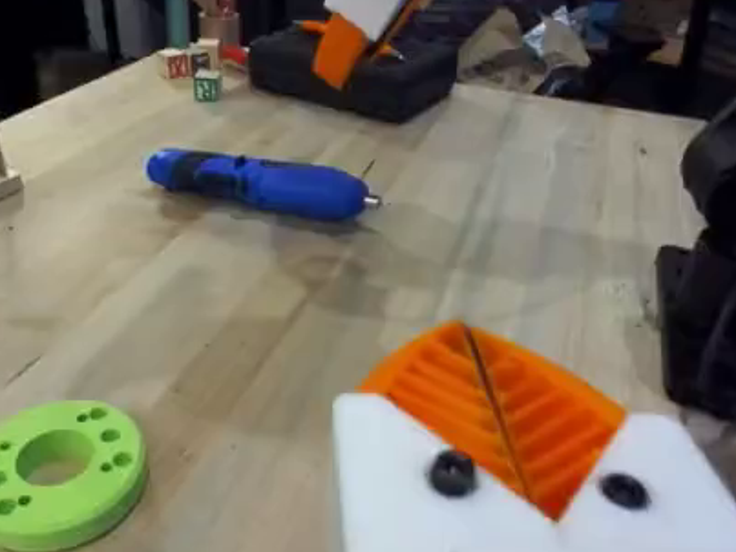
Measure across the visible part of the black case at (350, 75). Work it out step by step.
Real size ≈ 26.7 cm
Edge pixels: (248, 64), (449, 87)
Size in pixels = sqrt((449 - 248)^2 + (87 - 64)^2) = 202 px
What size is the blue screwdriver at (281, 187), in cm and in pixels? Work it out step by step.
Real size ≈ 22.0 cm
Edge pixels: (146, 168), (381, 201)
Size in pixels = sqrt((381 - 146)^2 + (201 - 168)^2) = 237 px
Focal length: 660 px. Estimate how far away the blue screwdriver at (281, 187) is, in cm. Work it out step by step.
Depth = focal length * real size / size in pixels = 660 * 22.0 / 237 = 61.3 cm
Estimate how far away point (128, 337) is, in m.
0.452
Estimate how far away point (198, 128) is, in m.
0.769
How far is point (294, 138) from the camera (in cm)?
75.7
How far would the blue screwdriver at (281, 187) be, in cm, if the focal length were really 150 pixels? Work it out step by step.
Depth = focal length * real size / size in pixels = 150 * 22.0 / 237 = 13.9 cm
